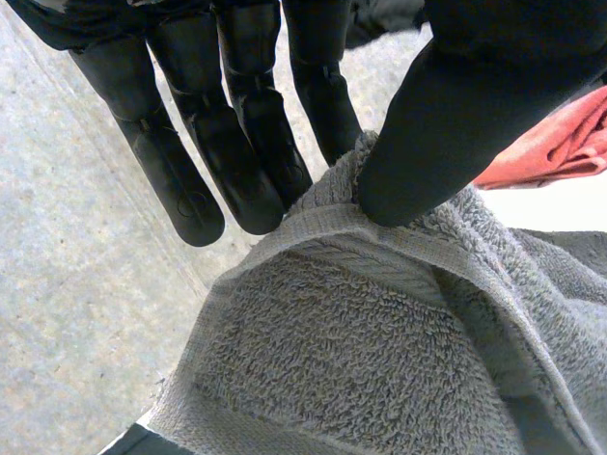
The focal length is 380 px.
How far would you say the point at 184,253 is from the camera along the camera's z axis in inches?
27.46

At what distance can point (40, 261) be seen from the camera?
586mm

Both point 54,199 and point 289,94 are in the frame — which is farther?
point 289,94

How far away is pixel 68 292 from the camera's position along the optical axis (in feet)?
1.977

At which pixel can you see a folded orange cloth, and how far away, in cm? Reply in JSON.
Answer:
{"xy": [562, 142], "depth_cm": 57.5}

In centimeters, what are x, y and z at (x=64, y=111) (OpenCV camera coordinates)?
(-39.3, -19.1, 61.8)

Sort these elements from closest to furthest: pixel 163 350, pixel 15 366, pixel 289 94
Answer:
pixel 15 366 < pixel 163 350 < pixel 289 94

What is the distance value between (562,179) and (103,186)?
0.743 m

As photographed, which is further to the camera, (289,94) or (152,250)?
(289,94)

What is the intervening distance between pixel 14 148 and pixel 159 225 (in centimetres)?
24.3

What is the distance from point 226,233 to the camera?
0.740 metres

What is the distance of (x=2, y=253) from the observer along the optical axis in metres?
0.564

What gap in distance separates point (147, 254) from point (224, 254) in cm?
14.1

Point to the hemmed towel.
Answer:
(359, 354)

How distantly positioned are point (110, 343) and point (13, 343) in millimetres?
132

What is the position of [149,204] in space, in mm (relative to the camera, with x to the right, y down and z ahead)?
(-275, -40, 673)

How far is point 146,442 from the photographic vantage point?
1.405ft

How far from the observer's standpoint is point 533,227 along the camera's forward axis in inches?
20.04

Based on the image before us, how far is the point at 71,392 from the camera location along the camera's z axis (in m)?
0.595
